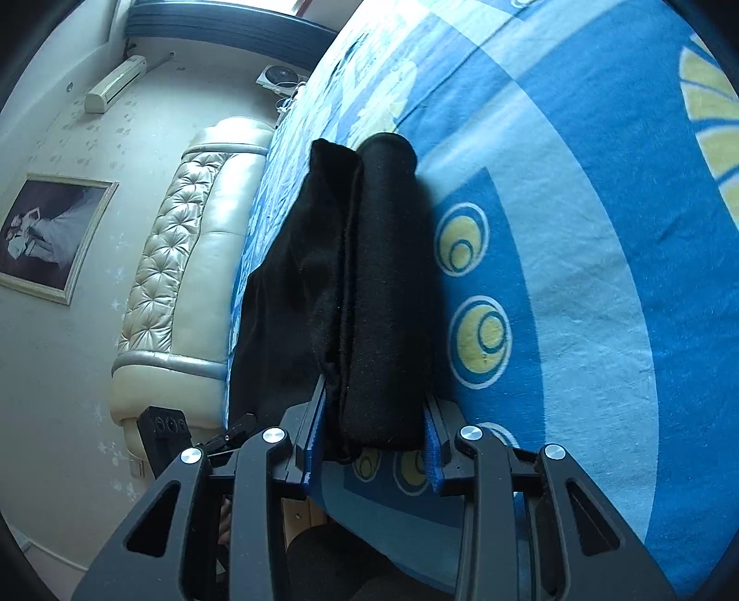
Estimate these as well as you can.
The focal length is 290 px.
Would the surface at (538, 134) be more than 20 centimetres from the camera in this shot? no
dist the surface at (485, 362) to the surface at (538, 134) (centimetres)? 10.0 centimetres
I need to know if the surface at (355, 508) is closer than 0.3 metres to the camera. yes
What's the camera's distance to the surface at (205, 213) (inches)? 47.5 inches
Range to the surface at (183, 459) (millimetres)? 61 millimetres
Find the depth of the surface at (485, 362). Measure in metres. 0.103 metres
